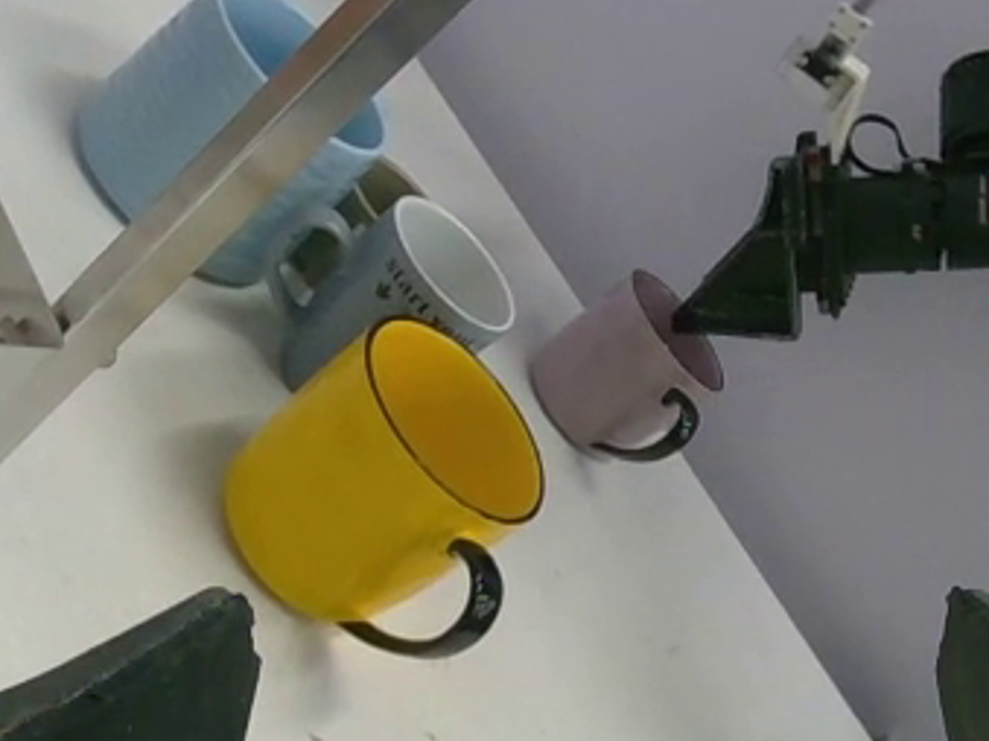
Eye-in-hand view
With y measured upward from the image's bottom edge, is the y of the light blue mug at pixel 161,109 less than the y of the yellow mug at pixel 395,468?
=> No
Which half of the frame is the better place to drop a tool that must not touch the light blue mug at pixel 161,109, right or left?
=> Right
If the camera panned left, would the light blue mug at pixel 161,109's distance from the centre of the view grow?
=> No
